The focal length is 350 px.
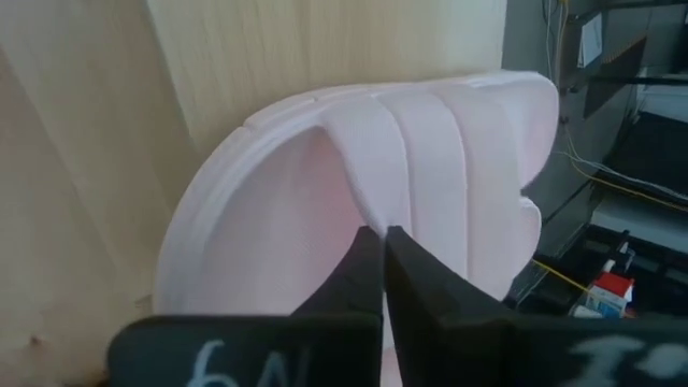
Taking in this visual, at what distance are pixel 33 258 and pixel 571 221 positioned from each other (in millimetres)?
4756

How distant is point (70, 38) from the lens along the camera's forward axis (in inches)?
7.69

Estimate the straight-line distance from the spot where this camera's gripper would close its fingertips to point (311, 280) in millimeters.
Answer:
64

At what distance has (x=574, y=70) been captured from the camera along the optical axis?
104.37 inches

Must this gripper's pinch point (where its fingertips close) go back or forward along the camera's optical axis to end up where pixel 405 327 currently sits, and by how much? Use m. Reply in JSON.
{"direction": "back", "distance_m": 0.036}

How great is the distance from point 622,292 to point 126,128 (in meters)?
2.31

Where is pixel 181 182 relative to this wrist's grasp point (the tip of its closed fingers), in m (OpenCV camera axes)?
(-0.131, -0.025, 0.149)

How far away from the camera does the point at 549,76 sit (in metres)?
2.58

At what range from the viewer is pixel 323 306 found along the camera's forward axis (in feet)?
0.20

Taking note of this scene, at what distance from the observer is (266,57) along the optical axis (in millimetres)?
272

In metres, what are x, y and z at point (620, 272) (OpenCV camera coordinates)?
(1.584, 0.461, 1.958)

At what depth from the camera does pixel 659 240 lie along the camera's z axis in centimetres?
421.5

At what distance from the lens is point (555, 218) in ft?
11.84

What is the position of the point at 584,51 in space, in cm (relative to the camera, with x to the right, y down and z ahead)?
(176.0, -102.2, 250.5)

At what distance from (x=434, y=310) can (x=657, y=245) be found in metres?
5.83

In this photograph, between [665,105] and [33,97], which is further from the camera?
[665,105]

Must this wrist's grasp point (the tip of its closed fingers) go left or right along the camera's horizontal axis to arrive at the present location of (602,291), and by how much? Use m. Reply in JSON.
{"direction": "right", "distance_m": 1.353}

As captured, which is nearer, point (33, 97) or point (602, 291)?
point (33, 97)

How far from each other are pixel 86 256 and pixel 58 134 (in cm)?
8.2

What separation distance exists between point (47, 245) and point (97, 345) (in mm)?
87

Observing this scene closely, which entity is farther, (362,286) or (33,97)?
(33,97)

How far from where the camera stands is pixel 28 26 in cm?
18.4

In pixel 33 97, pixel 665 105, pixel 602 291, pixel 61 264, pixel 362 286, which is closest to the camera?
pixel 362 286

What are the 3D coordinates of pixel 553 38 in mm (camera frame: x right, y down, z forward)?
(1483, -1080, 2425)

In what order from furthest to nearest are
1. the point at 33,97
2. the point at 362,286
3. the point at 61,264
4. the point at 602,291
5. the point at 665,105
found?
1. the point at 665,105
2. the point at 602,291
3. the point at 61,264
4. the point at 33,97
5. the point at 362,286

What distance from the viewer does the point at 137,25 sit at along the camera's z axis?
0.21 metres

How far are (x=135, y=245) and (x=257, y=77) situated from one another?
155 millimetres
